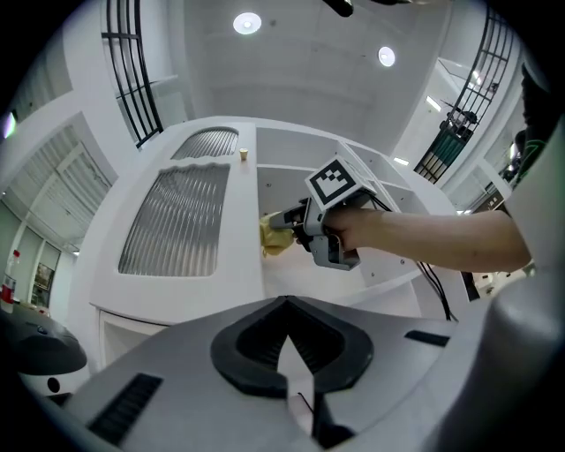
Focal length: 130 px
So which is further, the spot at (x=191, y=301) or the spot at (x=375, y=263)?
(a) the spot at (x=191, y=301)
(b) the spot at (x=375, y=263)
b
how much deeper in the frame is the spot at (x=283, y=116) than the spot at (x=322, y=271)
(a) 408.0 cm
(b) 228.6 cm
b
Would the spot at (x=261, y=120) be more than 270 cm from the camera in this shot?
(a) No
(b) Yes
a
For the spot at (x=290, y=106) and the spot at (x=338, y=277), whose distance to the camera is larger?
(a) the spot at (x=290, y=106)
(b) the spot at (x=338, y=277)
a
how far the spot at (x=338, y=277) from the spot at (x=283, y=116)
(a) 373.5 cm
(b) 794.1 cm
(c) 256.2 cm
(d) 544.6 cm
a
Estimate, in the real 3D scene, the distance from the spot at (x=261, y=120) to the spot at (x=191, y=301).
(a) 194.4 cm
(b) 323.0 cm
a
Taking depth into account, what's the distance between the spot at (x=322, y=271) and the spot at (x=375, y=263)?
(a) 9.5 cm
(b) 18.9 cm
b
